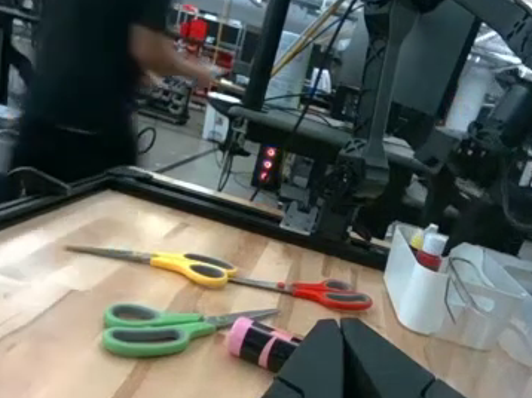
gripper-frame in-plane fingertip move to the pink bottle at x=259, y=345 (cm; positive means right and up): [-4.3, -15.4]
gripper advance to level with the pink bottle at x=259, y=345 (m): 0.257
